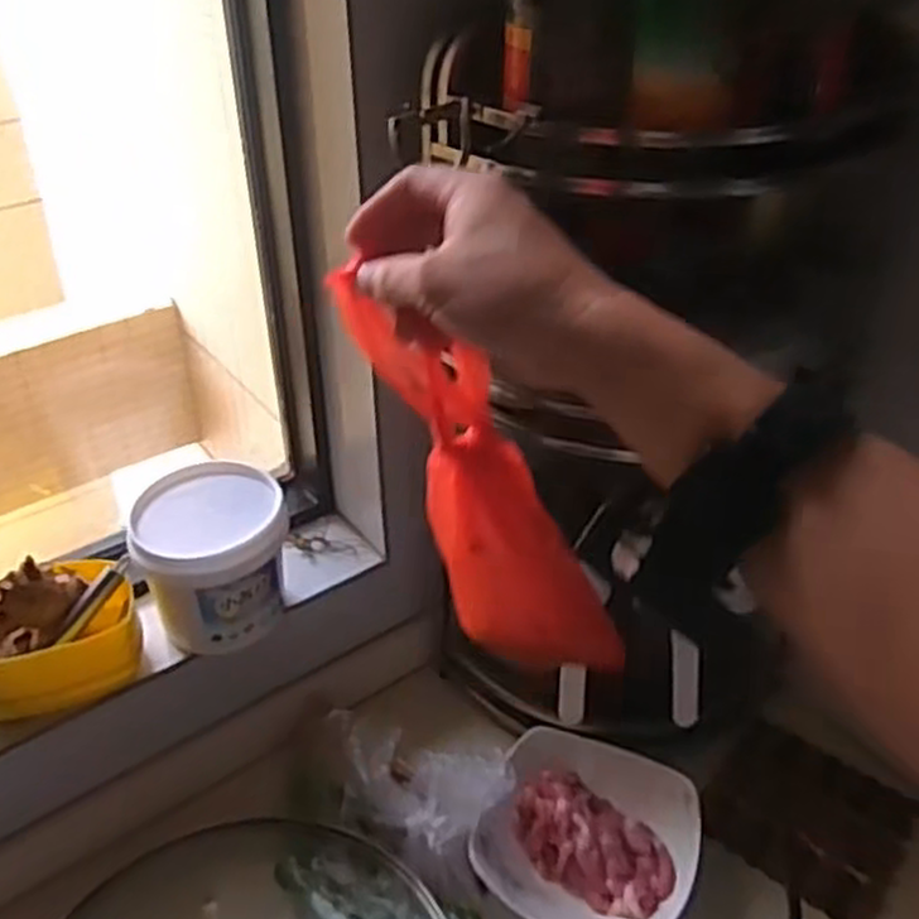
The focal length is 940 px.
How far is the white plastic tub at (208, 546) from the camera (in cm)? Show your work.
Opposite edges: (207, 461), (207, 656)
Physical size ≈ 16.9 cm
Size in the image = 656 - 461 = 195 px
Distance from the camera = focal length * physical size / size in the image = 940 * 16.9 / 195 = 81.5 cm
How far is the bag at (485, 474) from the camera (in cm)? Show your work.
Opposite edges: (354, 264), (556, 669)
Physical size ≈ 24.2 cm
Size in the image = sqrt((556 - 354)^2 + (669 - 264)^2) = 453 px
Distance from the camera = focal length * physical size / size in the image = 940 * 24.2 / 453 = 50.2 cm
